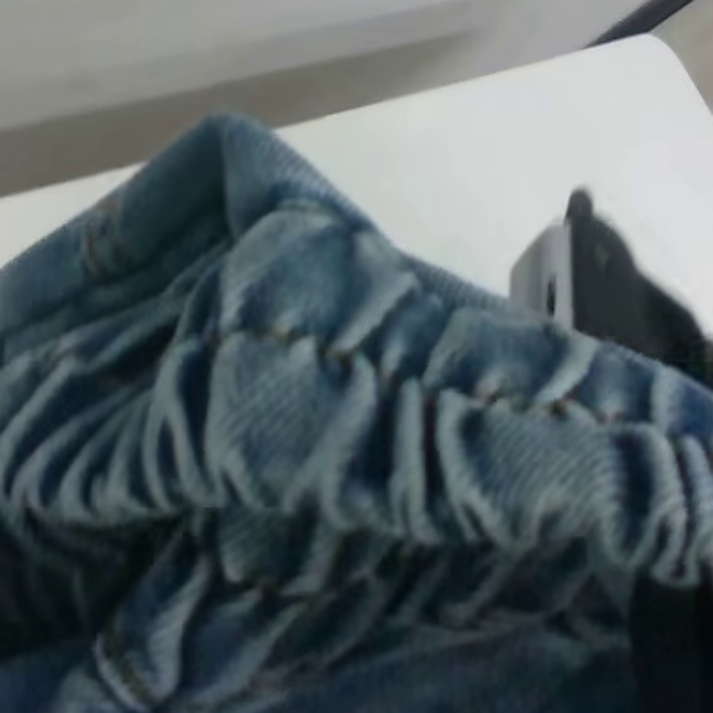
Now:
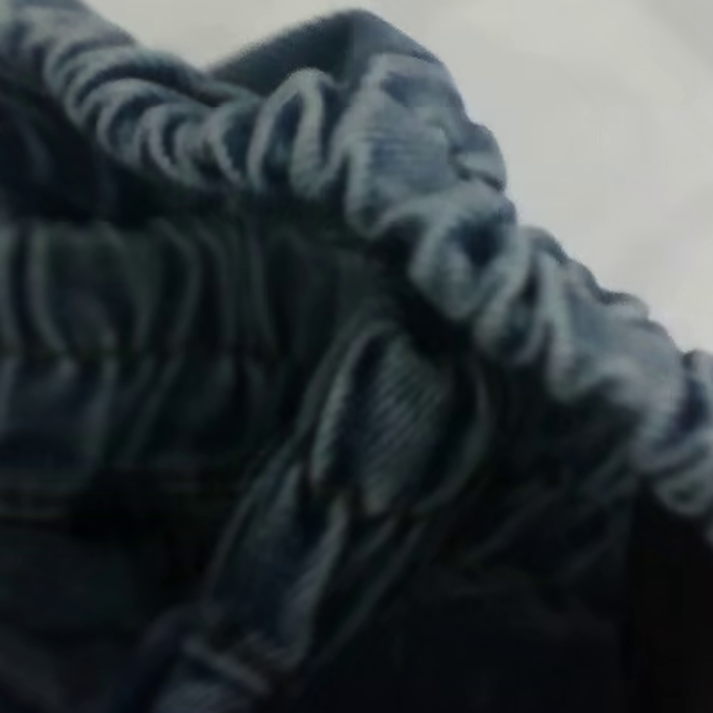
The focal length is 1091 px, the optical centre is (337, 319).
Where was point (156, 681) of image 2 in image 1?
on the gripper
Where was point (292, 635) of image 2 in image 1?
on the gripper
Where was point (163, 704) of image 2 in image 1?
on the gripper
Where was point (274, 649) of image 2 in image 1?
on the gripper
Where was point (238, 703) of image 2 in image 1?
on the gripper
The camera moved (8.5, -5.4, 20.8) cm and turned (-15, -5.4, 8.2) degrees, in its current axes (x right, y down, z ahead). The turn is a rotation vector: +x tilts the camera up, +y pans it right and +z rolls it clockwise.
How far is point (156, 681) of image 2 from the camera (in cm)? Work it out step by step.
Match in image 1: it moves with the camera, so can't triangulate
Estimated depth ≈ 8.5 cm
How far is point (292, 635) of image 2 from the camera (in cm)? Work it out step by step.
Match in image 1: it moves with the camera, so can't triangulate
Estimated depth ≈ 9.3 cm
